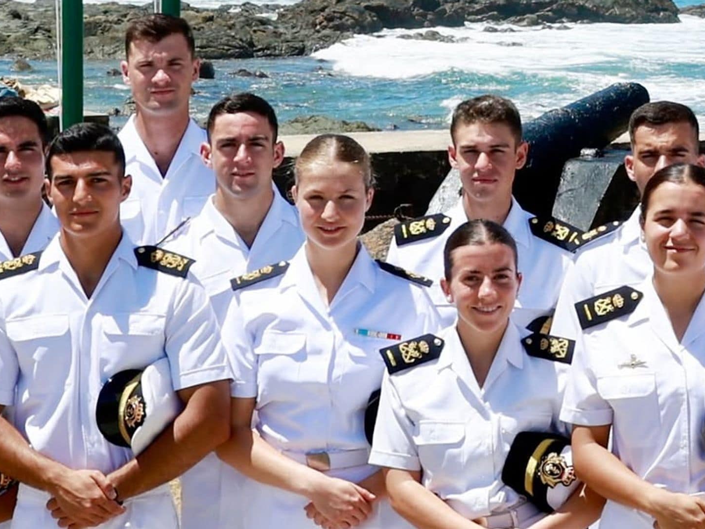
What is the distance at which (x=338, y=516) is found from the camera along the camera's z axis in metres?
3.62

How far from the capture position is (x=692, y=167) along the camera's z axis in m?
3.61

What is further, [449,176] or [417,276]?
[449,176]

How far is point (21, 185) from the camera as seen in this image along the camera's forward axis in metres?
4.43

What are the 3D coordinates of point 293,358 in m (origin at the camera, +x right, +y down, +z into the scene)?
(-0.16, 0.25, 3.79)

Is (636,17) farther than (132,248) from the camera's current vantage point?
Yes

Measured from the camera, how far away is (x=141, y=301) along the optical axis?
11.9ft

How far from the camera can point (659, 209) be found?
3.54 meters

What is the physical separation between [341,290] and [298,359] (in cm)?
23

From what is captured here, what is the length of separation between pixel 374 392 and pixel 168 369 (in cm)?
56

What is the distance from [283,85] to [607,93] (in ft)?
76.2

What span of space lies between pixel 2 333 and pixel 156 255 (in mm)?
441

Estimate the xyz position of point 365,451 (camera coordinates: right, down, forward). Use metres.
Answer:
(0.04, 0.49, 3.74)

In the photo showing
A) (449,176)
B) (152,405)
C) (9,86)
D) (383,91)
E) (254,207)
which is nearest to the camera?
(152,405)

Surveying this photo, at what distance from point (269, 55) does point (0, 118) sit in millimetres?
29544

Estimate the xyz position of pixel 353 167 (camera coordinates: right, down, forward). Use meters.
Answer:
(0.00, -0.26, 3.83)

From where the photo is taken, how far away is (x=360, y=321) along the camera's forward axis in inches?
151

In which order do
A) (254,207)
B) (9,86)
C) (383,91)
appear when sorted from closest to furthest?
(254,207)
(9,86)
(383,91)

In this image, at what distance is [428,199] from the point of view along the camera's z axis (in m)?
8.75

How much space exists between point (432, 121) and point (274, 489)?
2447cm

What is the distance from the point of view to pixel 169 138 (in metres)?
4.92

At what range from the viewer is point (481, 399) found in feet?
11.7

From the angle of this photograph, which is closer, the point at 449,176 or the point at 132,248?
the point at 132,248
